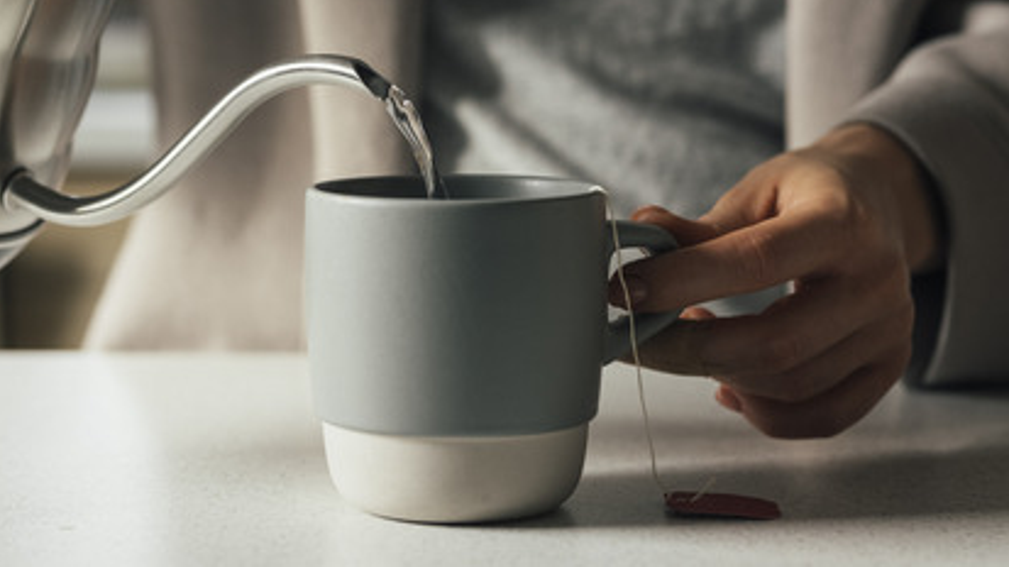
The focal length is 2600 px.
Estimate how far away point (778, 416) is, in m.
0.83
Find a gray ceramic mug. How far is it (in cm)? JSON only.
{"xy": [462, 338], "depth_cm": 70.6}
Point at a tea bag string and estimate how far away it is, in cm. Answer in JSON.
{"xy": [638, 375], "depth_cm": 79.7}
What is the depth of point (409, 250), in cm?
70.6
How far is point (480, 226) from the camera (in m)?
0.70
